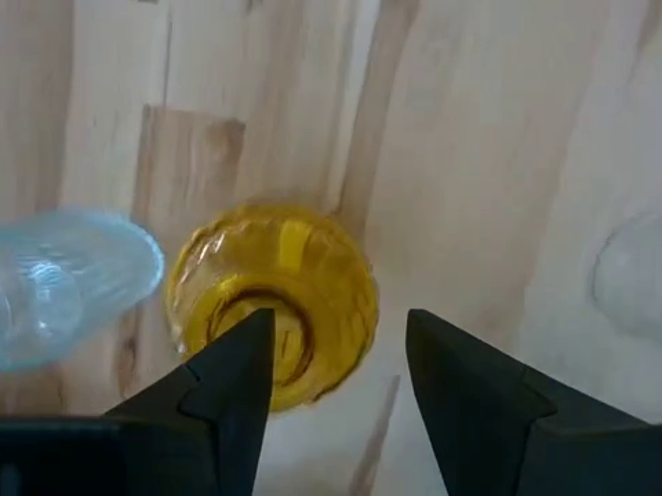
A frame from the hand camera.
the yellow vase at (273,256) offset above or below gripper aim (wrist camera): 1.5 centimetres up
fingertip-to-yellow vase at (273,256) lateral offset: 1.8 centimetres to the left
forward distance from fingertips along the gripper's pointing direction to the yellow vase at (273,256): 1.1 centimetres
